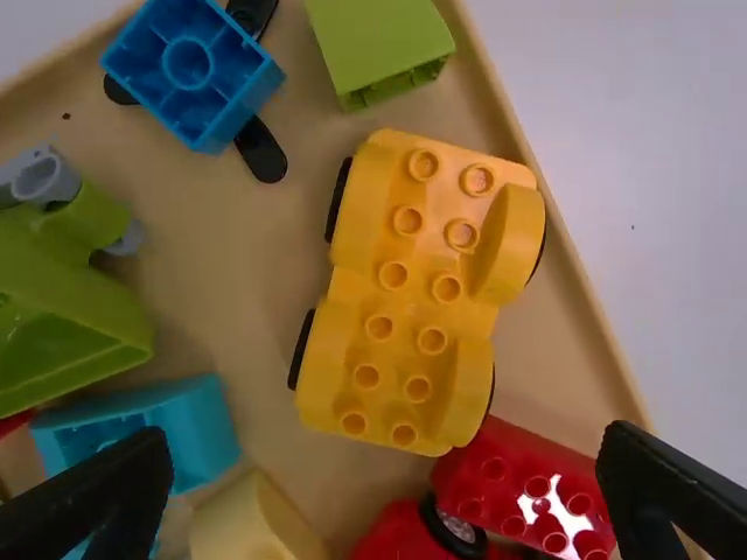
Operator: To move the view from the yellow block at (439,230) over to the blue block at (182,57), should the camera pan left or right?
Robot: left
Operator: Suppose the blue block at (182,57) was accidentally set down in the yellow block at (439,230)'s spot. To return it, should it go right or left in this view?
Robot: left
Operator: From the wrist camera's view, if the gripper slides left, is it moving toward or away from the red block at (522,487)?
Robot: away from
